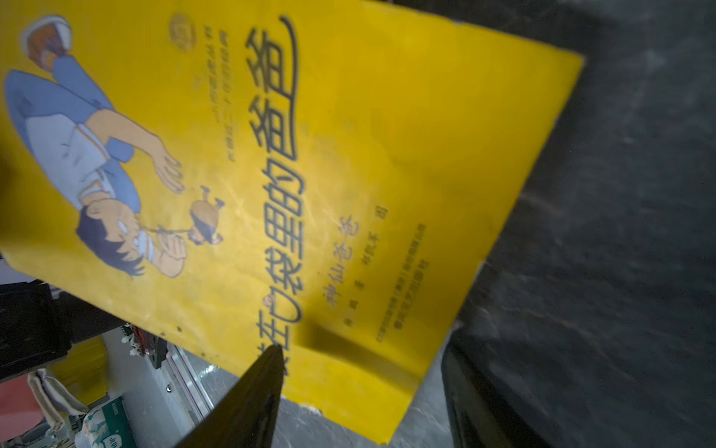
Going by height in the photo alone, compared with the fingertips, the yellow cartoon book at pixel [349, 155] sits higher.
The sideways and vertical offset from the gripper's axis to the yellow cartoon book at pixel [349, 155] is 0.2 centimetres to the left and 6.9 centimetres up.
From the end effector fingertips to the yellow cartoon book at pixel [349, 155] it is 7.0 centimetres.
